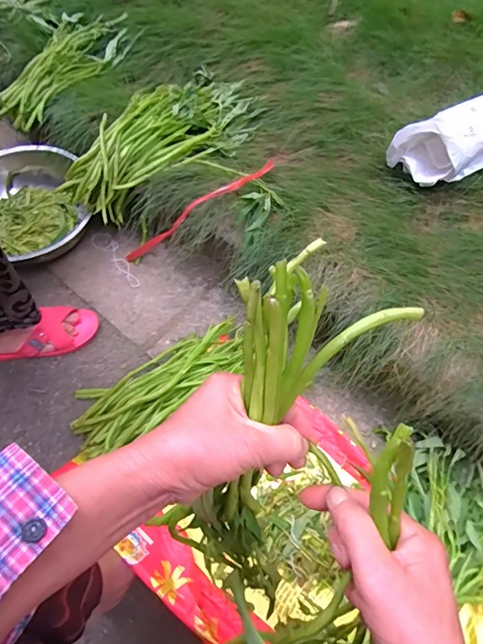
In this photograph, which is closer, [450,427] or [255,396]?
[255,396]

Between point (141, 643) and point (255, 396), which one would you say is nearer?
point (255, 396)

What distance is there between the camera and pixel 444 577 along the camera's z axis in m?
0.258

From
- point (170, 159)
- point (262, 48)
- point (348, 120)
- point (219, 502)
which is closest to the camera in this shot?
point (219, 502)

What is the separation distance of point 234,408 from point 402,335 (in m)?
0.527

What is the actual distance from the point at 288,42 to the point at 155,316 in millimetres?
822

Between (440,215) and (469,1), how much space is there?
0.785 m

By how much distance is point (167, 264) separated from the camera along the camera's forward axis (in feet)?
3.116

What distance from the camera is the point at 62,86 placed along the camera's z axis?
1005 mm

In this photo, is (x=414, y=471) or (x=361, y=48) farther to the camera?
(x=361, y=48)

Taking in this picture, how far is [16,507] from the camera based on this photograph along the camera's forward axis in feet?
0.765

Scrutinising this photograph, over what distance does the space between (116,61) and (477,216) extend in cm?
95.8

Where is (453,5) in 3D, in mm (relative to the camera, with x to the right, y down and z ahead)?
(602, -900, 1211)

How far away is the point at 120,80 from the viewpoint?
1062 mm

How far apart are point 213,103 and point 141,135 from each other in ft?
0.824

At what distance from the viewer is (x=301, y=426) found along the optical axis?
323 mm

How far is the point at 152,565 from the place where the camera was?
60.2cm

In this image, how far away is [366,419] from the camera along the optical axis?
2.677ft

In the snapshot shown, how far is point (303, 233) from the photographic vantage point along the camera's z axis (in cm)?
81.0

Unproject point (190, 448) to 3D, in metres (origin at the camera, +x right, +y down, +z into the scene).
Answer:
(-0.032, 0.079, 0.265)

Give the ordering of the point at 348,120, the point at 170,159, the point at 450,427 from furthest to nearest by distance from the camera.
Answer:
the point at 348,120 → the point at 170,159 → the point at 450,427

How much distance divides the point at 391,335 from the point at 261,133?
23.58 inches

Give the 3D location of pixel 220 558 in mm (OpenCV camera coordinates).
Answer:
(-21, 243, 438)
